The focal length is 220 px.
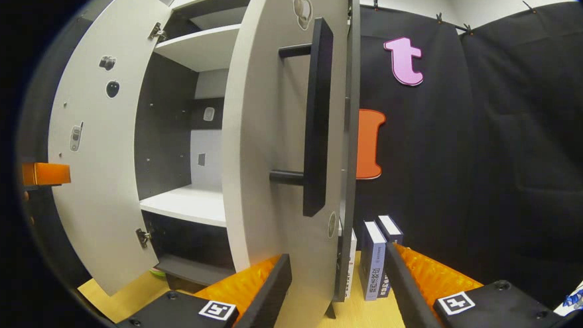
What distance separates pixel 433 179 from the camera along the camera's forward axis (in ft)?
2.652

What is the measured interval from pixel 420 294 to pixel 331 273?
13.00 inches

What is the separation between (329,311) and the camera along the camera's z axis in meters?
0.467

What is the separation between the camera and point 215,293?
0.088 metres

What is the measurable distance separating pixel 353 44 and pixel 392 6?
0.958 metres

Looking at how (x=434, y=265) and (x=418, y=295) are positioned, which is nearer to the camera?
(x=418, y=295)

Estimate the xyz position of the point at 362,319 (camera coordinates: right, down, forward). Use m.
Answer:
(0.170, 0.505, 0.422)

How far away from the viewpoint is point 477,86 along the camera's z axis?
69.3 centimetres

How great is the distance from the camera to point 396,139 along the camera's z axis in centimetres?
81.8

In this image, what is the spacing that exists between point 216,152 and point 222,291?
0.670 meters

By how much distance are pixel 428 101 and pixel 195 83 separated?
3.237 ft

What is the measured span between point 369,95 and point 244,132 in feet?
2.709

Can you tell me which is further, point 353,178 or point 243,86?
point 353,178

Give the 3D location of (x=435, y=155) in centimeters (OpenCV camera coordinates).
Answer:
(64.2, -4.4, 79.7)

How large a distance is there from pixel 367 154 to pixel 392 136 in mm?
143

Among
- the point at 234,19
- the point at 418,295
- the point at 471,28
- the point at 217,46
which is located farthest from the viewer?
the point at 471,28

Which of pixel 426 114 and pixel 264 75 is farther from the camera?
pixel 426 114

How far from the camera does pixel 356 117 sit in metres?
0.343

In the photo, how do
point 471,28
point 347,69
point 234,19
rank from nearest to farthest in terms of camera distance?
point 347,69 < point 234,19 < point 471,28

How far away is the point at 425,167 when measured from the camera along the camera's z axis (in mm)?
811

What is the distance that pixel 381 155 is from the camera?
2.737 ft

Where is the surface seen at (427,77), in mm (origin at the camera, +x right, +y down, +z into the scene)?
(615, -472, 765)

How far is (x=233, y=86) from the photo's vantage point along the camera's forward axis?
0.123 metres
